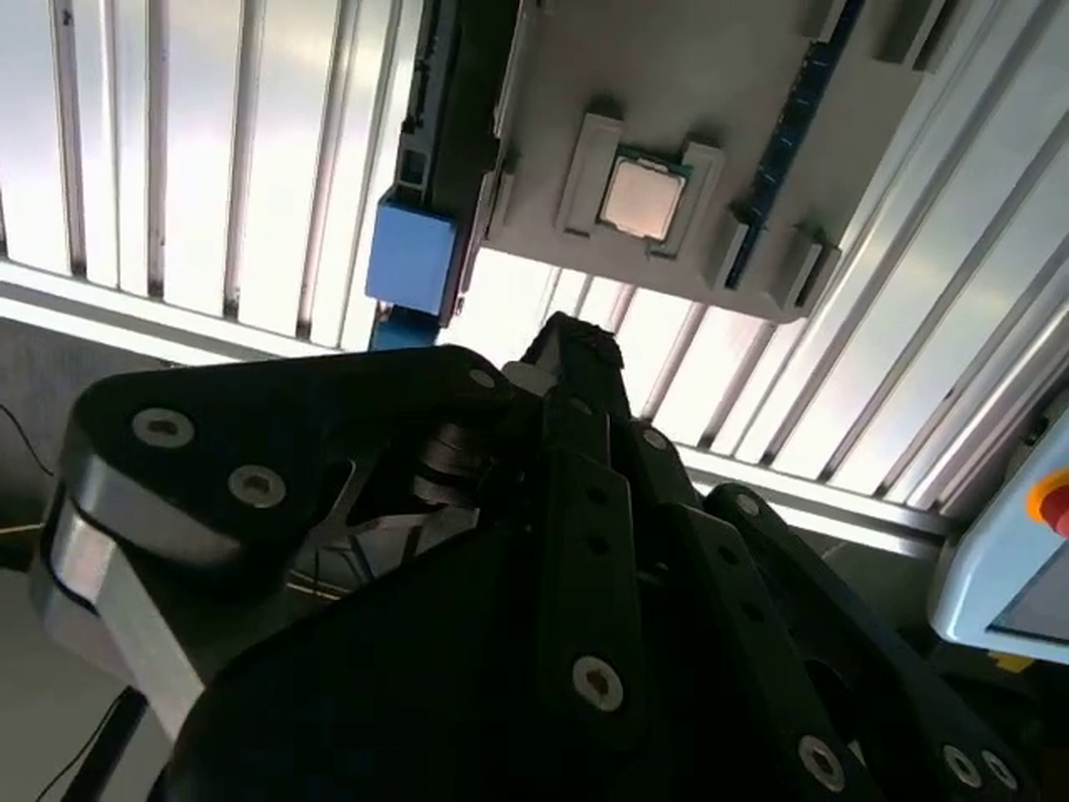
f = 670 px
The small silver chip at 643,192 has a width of 3.2 cm.
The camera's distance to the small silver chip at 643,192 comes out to 30.1 cm.
